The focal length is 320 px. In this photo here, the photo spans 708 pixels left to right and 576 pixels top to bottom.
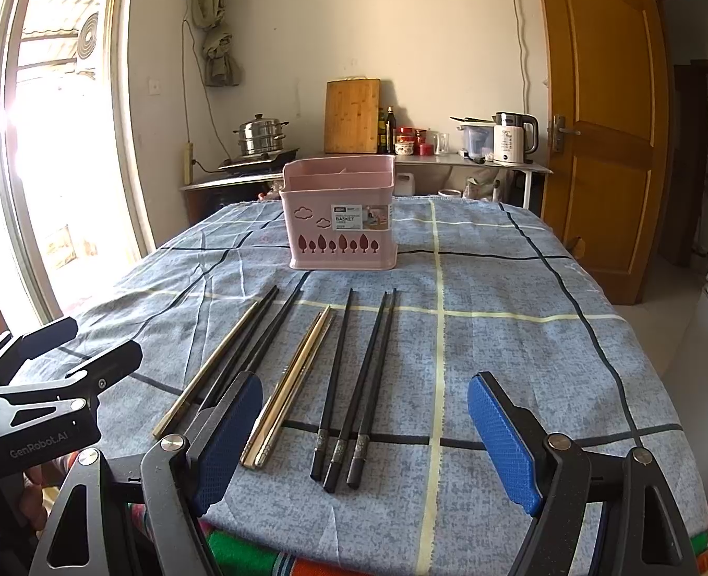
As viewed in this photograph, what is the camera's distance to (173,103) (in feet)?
4.295

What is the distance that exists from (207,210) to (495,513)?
6.273 ft

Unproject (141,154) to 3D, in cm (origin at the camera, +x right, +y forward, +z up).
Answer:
(-103.7, 121.5, 65.3)

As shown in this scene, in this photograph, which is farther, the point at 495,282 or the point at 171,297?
the point at 171,297

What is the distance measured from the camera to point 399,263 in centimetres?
43.4

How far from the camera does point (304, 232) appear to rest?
41.9cm

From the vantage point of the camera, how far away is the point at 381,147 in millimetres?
1647

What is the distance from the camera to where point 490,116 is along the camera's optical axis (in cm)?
147.0

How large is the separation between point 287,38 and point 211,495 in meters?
2.111

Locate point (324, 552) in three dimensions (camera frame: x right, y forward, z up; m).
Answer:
(-0.017, 0.126, -0.139)

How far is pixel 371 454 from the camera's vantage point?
7.41 inches

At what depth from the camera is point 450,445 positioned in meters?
0.185

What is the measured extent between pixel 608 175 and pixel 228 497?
1792mm

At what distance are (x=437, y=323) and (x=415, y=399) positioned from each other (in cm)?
10.0

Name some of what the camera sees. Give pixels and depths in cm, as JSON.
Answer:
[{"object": "pink utensil basket", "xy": [338, 214], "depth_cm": 39.7}, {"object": "single gold chopstick", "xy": [205, 371], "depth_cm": 26.3}]

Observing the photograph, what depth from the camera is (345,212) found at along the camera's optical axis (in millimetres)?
395

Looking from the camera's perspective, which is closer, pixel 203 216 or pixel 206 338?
pixel 206 338

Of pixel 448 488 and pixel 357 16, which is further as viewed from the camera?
pixel 357 16
